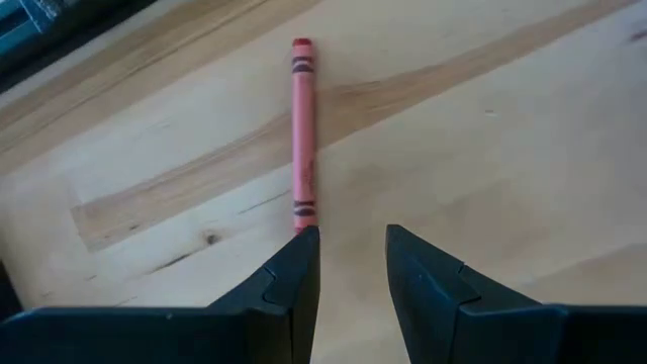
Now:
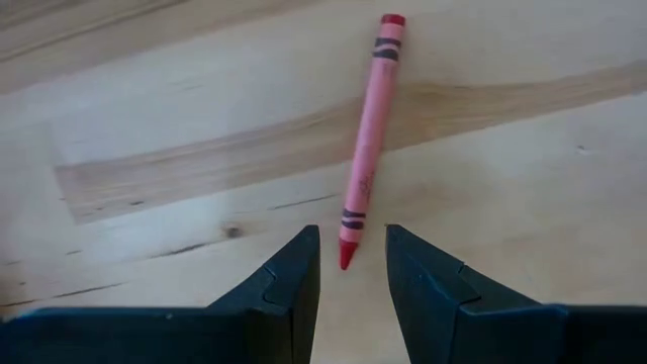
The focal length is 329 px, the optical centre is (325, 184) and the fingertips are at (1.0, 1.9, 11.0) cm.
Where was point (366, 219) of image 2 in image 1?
[314, 206]
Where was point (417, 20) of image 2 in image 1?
[323, 38]
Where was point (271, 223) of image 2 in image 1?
[241, 226]
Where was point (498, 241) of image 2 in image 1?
[438, 206]
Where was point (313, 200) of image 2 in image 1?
[271, 199]
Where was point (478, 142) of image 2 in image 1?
[398, 123]
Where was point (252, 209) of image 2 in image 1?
[223, 216]
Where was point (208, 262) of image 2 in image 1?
[195, 269]
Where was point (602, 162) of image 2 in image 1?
[512, 121]
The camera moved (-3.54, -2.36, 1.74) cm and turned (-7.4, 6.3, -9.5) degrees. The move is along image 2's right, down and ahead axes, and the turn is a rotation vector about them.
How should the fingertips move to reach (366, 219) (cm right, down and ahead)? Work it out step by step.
Same point in image 1: (314, 206)
Lens distortion: small
With the camera's turn undone = (314, 206) rotated by (7.4, -6.3, 9.5) degrees = (278, 158)
Parallax in x = 278 − 366 = -88 px
Pixels from centre = 278 − 325 = -47 px
Depth = (focal length × move right − pixels from centre × move ahead) / parallax = (329 × (-3.54) − (-47) × 1.74) / (-88) = (-1164.66 − (-81.78)) / (-88) = -1082.88 / (-88) = 12.3 cm
Right of the camera = (x − centre x) × depth / focal length = (366 − 325) × 12.3 / 329 = 1.5 cm
Down from the camera = (y − centre y) × depth / focal length = (219 − 184) × 12.3 / 329 = 1.3 cm
From the fingertips = (right, down, depth) − fingertips = (1.5, 1.3, 12.3) − (1.0, 1.9, 11.0) = (0.5, -0.6, 1.3) cm
Between the fingers? maybe
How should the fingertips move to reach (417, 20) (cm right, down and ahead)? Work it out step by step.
Same point in image 1: (323, 38)
Lens distortion: small
With the camera's turn undone = (323, 38) rotated by (7.4, -6.3, 9.5) degrees = (315, -18)
Parallax in x = 315 − 417 = -102 px
Pixels from centre = 315 − 325 = -10 px
Depth = (focal length × move right − pixels from centre × move ahead) / parallax = (329 × (-3.54) − (-10) × 1.74) / (-102) = (-1164.66 − (-17.4)) / (-102) = -1147.26 / (-102) = 11.2 cm
Right of the camera = (x − centre x) × depth / focal length = (417 − 325) × 11.2 / 329 = 3.1 cm
Down from the camera = (y − centre y) × depth / focal length = (20 − 184) × 11.2 / 329 = -5.6 cm
From the fingertips = (right, down, depth) − fingertips = (3.1, -5.6, 11.2) − (1.0, 1.9, 11.0) = (2.1, -7.5, 0.2) cm
Between the fingers? no
